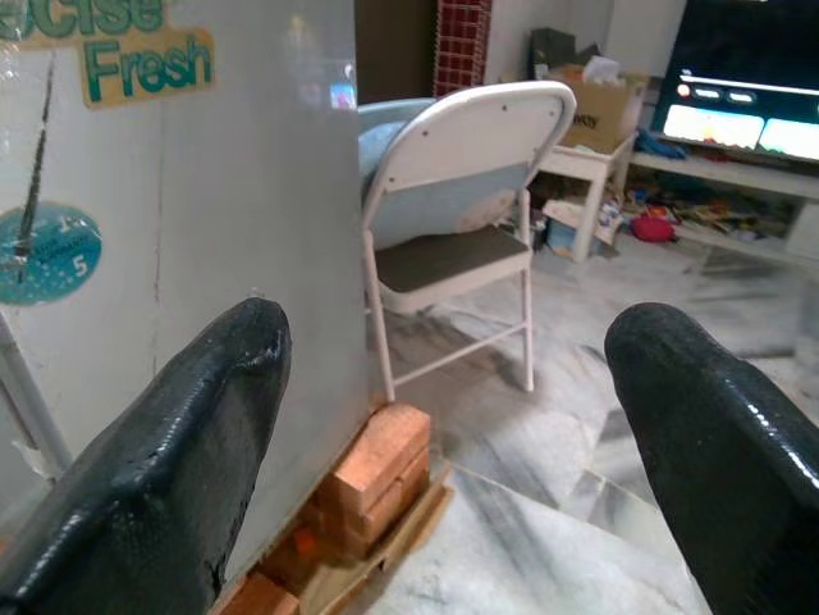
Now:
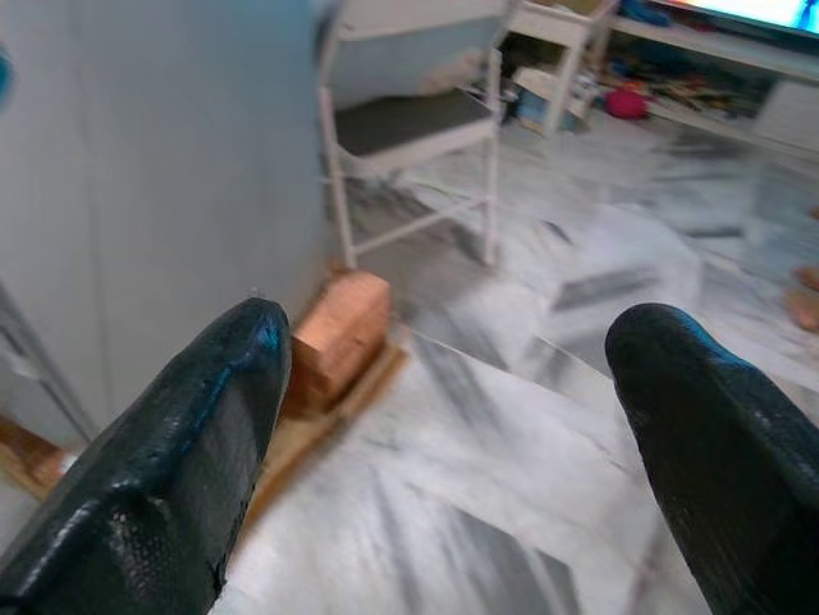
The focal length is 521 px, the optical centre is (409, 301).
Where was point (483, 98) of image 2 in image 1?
[516, 232]
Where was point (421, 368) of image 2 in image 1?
[466, 506]
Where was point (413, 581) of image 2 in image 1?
out of view
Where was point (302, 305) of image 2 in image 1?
[345, 442]
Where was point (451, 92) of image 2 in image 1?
[484, 228]
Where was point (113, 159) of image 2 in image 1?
[177, 313]
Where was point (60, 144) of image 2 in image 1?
[133, 303]
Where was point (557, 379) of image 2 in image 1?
[613, 519]
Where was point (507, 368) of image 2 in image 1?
[557, 506]
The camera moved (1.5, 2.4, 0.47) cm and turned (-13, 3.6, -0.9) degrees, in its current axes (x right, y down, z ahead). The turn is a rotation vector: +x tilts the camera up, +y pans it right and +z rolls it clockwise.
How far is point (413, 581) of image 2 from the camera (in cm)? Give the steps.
In image 1: out of view, so can't triangulate
Depth by eye ≈ 80.5 cm
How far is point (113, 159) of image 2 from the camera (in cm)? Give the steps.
In image 1: (177, 313)
Lens distortion: small
Without the rotation = (177, 313) rotated by (13, -3.6, 0.9) degrees = (132, 188)
Shift in y = 188 - 159 = 29 px
Pixels from centre = 188 - 301 = -113 px
Depth = (focal length * move down - pixels from centre * move ahead) / shift = (521 * 2.4 - (-113) * 0.47) / 29 = (1250.4 - (-53.11)) / 29 = 1303.51 / 29 = 44.9 cm
